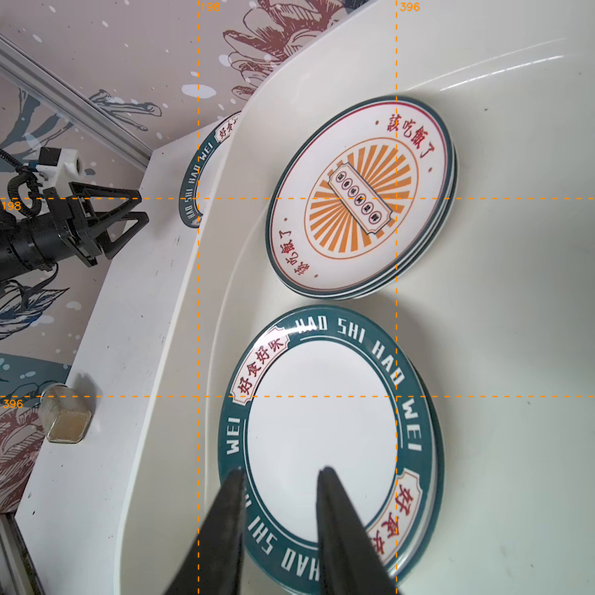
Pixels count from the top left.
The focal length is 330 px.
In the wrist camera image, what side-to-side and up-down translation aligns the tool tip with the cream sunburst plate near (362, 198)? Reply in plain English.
Before approaching the cream sunburst plate near (362, 198), the arm must first move 7.2 centimeters right and 2.6 centimeters up.
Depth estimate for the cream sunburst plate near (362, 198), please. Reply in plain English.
Along the camera's viewing axis, the cream sunburst plate near (362, 198) is 29.8 centimeters out.
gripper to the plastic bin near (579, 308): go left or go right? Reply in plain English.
The side of the gripper that the plastic bin near (579, 308) is on is the right.
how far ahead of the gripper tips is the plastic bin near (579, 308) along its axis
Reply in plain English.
To be level with the plastic bin near (579, 308), the gripper must still advance 10.7 centimeters.
